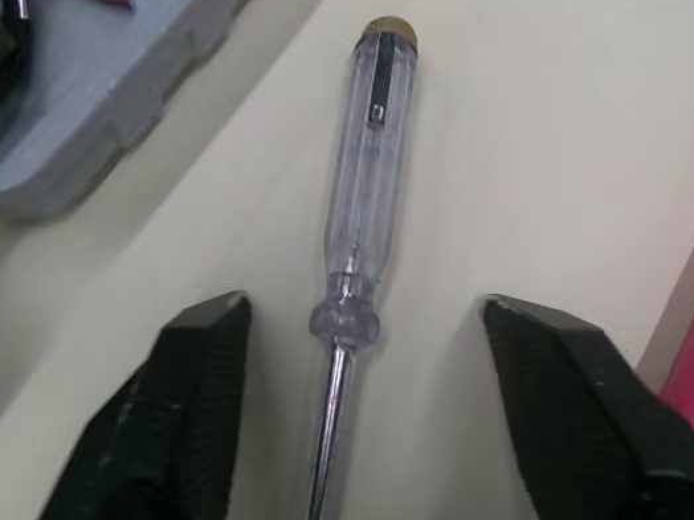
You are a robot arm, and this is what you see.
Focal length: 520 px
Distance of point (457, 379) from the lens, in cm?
about 9.5 cm
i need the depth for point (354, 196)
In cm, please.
about 10.0 cm
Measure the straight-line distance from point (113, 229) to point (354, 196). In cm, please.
about 4.7 cm
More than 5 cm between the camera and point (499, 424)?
yes
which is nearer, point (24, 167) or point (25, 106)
point (24, 167)
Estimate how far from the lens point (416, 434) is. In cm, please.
about 9.2 cm
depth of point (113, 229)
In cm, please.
about 9.9 cm
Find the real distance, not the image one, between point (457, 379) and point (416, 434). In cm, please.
about 1.3 cm
